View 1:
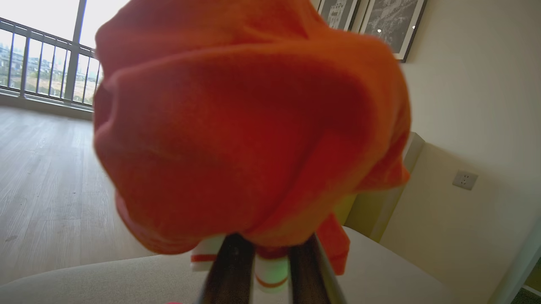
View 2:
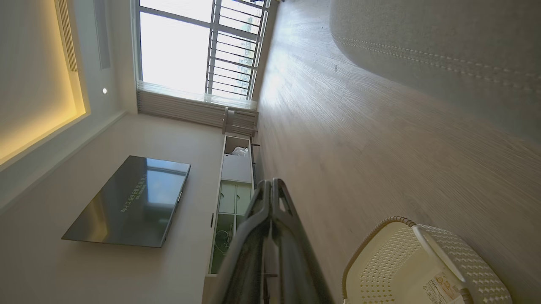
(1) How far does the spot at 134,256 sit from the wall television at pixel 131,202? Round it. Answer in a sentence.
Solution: The distance is about 51 cm.
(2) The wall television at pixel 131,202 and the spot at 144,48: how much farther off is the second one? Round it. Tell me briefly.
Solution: 128 cm.
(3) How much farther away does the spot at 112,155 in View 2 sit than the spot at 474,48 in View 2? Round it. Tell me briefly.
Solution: 232 cm, approximately.
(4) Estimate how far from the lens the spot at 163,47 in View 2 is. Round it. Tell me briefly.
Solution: Looks like 316 cm.
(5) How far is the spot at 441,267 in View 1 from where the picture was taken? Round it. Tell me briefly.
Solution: Around 97 cm.
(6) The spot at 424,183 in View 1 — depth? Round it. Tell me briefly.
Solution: Approximately 106 cm.
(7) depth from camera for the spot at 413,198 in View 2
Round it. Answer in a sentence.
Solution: The spot at 413,198 in View 2 sits about 53 cm away.
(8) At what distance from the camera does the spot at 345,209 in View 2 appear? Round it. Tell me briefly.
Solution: Roughly 81 cm from the viewpoint.
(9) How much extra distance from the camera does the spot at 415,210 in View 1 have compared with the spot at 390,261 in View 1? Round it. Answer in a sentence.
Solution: The spot at 415,210 in View 1 is 50 cm farther back.
